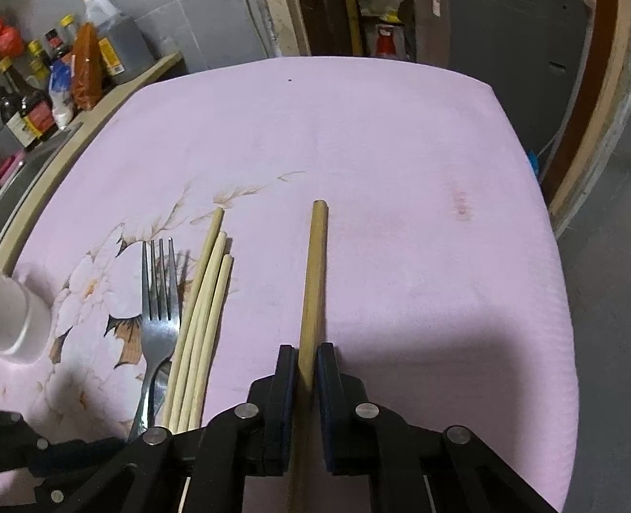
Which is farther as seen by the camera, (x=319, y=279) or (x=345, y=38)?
(x=345, y=38)

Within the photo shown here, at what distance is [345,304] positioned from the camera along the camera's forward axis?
12.9 centimetres

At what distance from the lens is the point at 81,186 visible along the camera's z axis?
0.778 ft

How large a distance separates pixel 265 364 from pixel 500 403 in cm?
10.2

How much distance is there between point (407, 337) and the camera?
116mm

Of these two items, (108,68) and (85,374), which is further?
(108,68)

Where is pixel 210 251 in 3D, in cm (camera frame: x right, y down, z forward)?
(-5.8, -0.3, 15.7)

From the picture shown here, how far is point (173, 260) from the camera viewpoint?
0.16 meters

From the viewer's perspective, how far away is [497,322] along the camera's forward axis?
0.11 metres

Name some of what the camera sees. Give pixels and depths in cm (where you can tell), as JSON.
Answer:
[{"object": "big oil jug", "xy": [111, 34]}, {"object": "pink cloth", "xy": [378, 159], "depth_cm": 17.3}, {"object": "chopstick", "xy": [315, 265], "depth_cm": 13.7}, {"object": "dim doorway", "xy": [383, 10]}]

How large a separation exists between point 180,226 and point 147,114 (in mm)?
213

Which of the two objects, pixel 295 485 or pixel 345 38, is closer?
pixel 295 485

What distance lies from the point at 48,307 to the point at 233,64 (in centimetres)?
55.9

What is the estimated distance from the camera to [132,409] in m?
0.12

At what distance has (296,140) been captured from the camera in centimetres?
19.5

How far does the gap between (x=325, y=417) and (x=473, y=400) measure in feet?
0.21

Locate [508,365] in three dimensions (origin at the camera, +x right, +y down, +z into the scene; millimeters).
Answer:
(82, 44, 99)

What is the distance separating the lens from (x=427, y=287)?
126 mm
